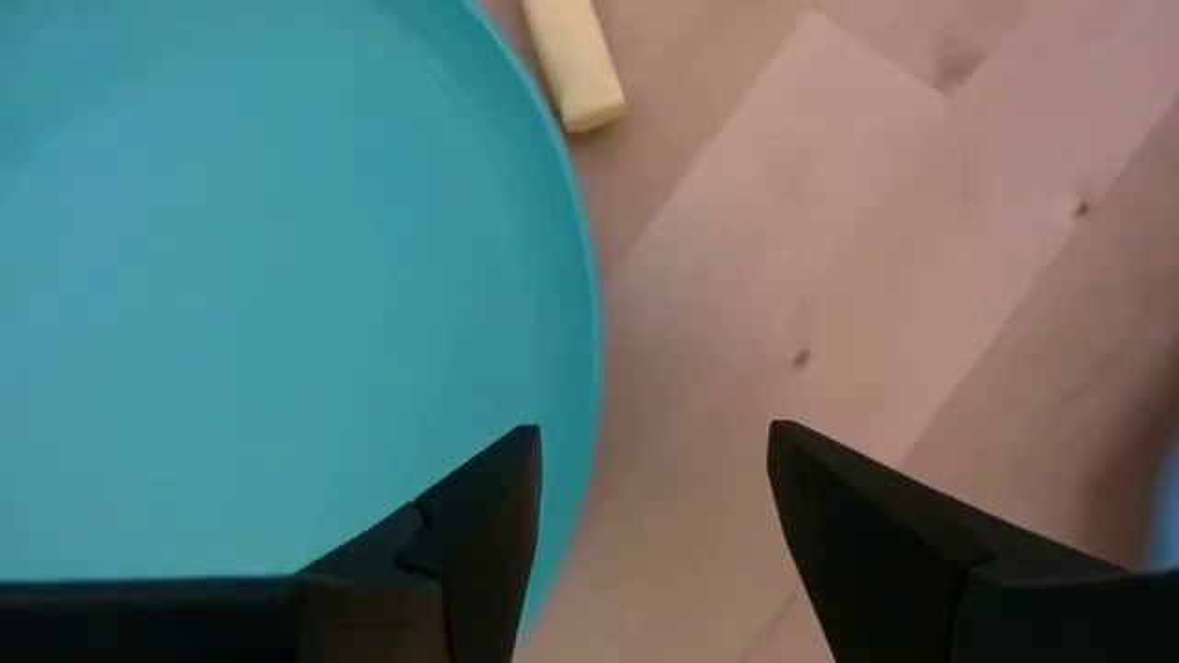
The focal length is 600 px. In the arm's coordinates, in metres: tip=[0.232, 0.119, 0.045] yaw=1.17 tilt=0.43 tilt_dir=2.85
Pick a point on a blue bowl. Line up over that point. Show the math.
Blue bowl: at (301, 295)
Going straight down, the gripper lands at: (641, 423)
Gap right in the image ≈ -0.096 m
Gap up in the image ≈ 0.035 m
Image right, in the arm's axes = (cos(yaw), sin(yaw)) = (cos(1.17), sin(1.17)) = (0.390, 0.921)
Image up, in the arm's axes = (-sin(yaw), cos(yaw)) = (-0.921, 0.390)
Move = gap right · image right + gap up · image up = -0.096 · (0.390, 0.921) + 0.035 · (-0.921, 0.390) = (-0.070, -0.075) m
Target = tip + move = (0.232, 0.119) + (-0.070, -0.075) = (0.162, 0.044) m
Length of the move = √((-0.070)² + (-0.075)²) = 0.103 m
Lined up to begin with (within 0.02 m)? 0.103 ≥ 0.02, so no
